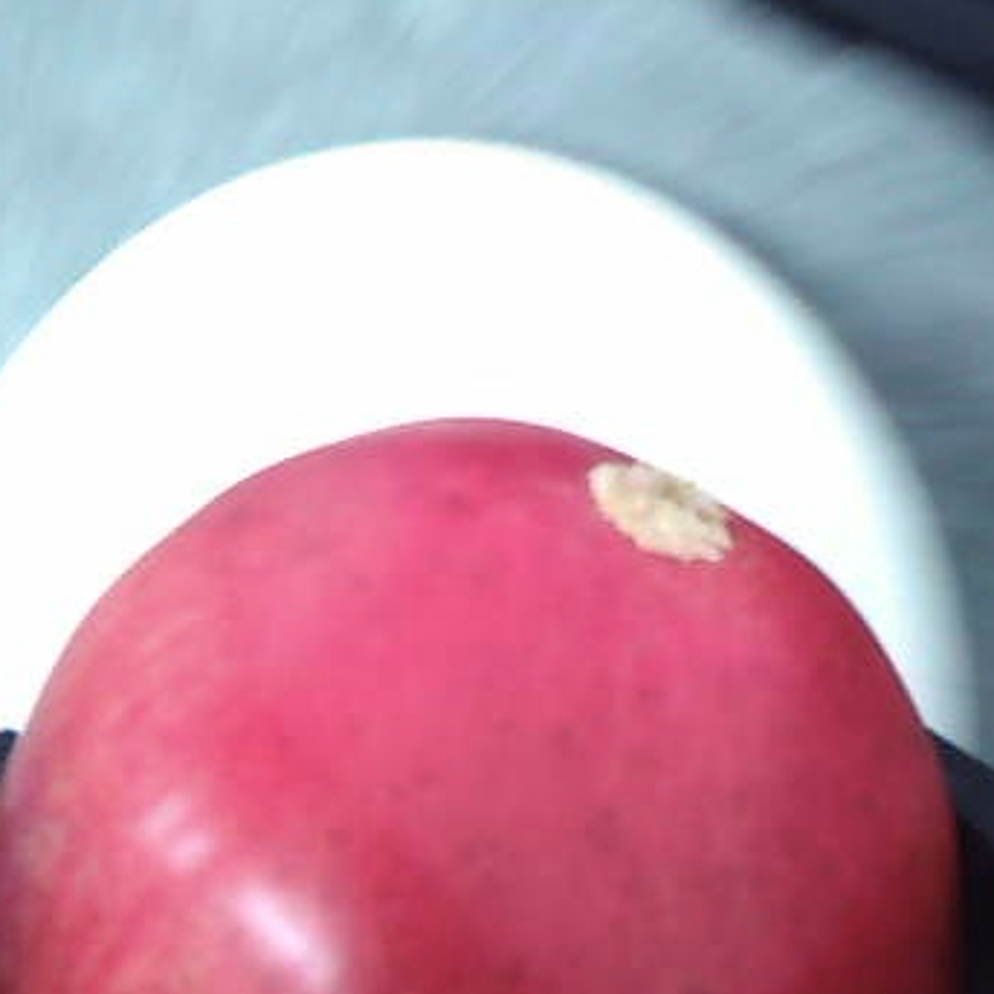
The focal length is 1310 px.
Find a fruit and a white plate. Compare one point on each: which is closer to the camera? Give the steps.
Fruit: pixel (470, 804), depth: about 7.6 cm
White plate: pixel (369, 285), depth: about 27.0 cm
Comparison: 7.6 < 27.0
Closer to the camera: fruit
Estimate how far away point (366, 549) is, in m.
0.09
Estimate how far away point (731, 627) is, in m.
0.09
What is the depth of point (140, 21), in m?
0.32
